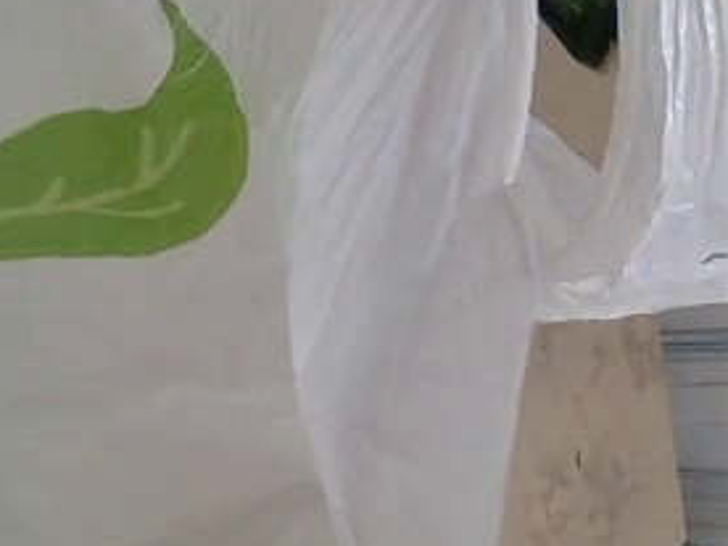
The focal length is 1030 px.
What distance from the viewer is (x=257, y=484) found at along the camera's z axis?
1.236 feet

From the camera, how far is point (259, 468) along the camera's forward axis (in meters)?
0.38

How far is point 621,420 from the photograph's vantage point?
2.152ft

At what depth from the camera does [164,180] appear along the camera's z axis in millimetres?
349

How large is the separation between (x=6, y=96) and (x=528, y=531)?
0.37m

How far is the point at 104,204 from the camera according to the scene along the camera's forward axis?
1.088ft

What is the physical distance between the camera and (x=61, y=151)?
321mm

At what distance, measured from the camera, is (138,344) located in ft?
1.11

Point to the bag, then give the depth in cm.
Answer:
(127, 433), 33.3 cm

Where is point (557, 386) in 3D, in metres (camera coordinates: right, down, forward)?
(0.113, 0.066, 0.589)

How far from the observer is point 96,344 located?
1.067ft

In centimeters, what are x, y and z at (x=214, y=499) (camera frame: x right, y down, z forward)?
(-5.2, 8.0, 36.1)
